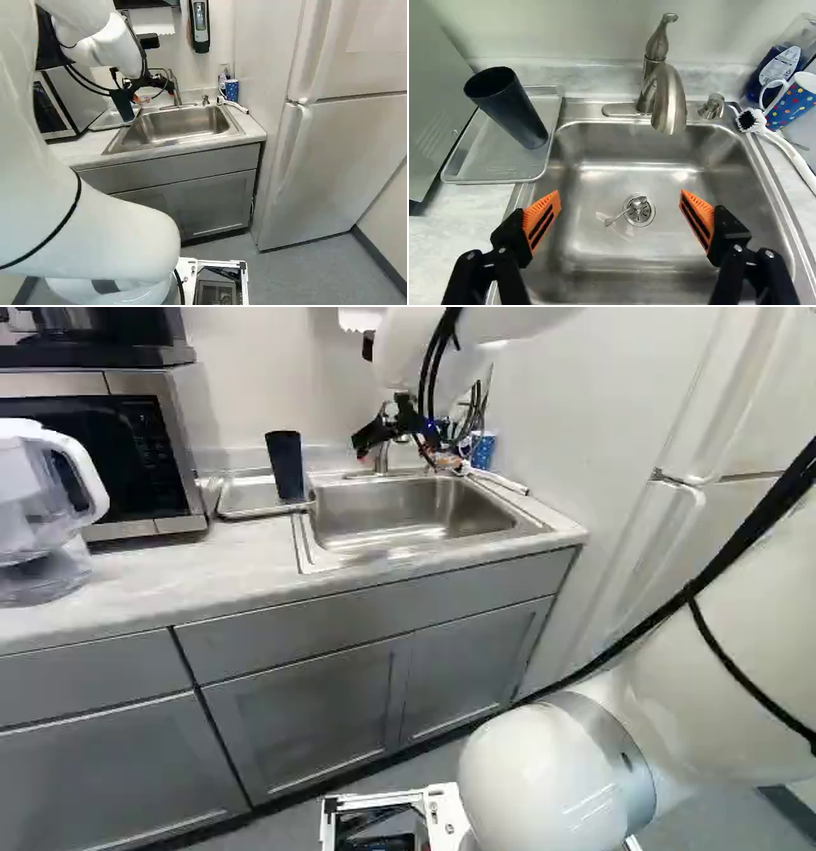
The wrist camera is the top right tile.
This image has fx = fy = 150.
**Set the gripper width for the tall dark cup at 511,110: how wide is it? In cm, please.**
8.0 centimeters

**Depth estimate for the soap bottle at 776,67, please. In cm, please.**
36.8 centimeters

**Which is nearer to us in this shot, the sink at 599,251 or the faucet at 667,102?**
the faucet

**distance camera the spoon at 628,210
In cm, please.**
50.1 centimeters

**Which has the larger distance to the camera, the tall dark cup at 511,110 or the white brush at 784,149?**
the white brush

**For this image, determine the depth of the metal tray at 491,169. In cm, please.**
34.7 centimeters

